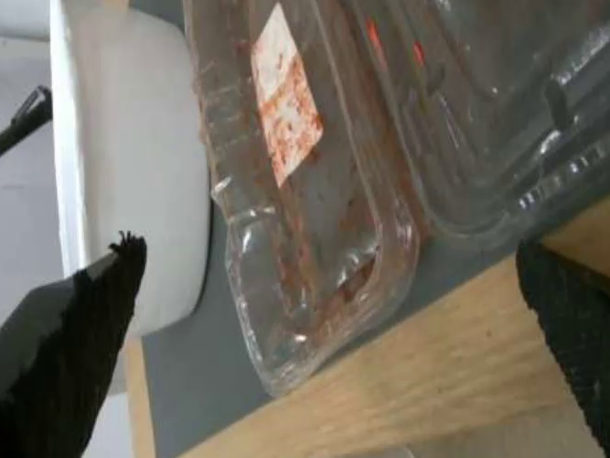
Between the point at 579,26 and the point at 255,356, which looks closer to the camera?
the point at 579,26

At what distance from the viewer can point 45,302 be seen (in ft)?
0.291

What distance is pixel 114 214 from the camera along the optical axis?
0.267 metres

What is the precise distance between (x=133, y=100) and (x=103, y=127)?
0.027 m

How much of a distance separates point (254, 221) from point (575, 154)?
12.7cm

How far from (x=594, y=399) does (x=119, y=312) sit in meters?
0.108

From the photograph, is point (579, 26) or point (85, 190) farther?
point (85, 190)

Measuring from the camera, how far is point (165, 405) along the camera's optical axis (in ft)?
1.515

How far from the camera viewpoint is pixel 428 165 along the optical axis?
0.490ft

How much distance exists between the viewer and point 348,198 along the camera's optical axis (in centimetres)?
17.7

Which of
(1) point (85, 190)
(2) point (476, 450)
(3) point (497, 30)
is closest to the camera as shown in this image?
(3) point (497, 30)

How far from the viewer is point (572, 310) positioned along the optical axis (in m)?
0.100

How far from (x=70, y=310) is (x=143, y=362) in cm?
51.1

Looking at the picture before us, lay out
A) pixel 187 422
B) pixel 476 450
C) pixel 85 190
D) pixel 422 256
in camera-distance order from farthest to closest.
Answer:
pixel 476 450
pixel 187 422
pixel 85 190
pixel 422 256

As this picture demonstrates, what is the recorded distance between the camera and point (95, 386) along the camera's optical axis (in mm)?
95

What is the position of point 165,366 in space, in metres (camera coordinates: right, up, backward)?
(-0.148, -0.109, -0.461)

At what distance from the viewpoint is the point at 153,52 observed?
1.021 ft

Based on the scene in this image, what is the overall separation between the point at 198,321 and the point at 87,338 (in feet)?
0.877

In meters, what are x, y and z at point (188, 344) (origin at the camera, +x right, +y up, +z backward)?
(-0.101, -0.075, -0.380)

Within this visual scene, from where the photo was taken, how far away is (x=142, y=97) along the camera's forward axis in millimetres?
288

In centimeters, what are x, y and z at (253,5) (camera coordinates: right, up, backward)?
(-2.7, 8.7, -23.3)

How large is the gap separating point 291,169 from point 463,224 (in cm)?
8.1

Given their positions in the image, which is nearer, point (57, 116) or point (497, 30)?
point (497, 30)
